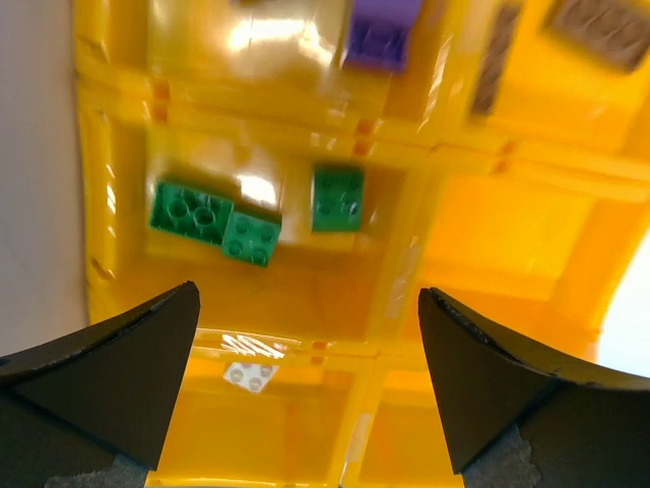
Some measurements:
**Listing the purple lego at (381, 31) and the pale brick at (249, 375) by position from left to right, someone accidentally reversed the order. Which ended up first, the pale brick at (249, 375) or the purple lego at (381, 31)?**
the purple lego

**Subtracting the camera distance of the pale brick at (249, 375) from that of the purple lego at (381, 31), is the result negative or positive?**
negative

**Sweeping upward from the bottom border of the picture, would the purple lego at (381, 31) be reached before the pale brick at (249, 375)?**
no

